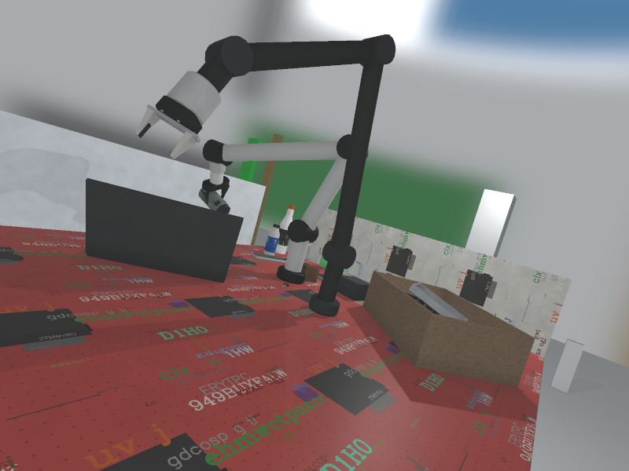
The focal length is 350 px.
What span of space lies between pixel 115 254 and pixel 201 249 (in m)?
0.208

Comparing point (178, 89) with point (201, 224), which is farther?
point (201, 224)

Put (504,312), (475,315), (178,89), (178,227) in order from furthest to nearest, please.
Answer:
(504,312) > (475,315) > (178,227) > (178,89)

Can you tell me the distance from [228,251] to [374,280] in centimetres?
45.6

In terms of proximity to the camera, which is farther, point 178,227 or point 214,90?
point 178,227

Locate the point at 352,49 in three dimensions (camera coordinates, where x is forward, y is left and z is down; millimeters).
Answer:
(753, -83, -404)

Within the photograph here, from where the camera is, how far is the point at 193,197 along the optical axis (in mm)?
1542

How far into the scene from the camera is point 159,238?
2.739ft

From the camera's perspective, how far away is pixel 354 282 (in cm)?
115.6

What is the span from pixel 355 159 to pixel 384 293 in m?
0.385

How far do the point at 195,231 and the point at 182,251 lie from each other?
0.072 meters

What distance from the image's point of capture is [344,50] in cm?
74.0

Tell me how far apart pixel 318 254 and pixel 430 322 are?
4.258 ft

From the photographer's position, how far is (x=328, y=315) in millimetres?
901

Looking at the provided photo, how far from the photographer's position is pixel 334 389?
551 mm

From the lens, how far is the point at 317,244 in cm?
201.3

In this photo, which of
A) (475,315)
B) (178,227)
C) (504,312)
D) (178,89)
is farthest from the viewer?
(504,312)

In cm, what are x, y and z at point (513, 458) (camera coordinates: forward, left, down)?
(50.3, -28.8, 32.3)

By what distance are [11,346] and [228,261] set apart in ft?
1.612

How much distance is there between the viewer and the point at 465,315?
39.53 inches

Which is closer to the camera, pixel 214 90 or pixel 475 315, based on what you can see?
pixel 214 90

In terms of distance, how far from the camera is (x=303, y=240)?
3.703ft

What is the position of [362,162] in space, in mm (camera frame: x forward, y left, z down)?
(858, -118, -180)
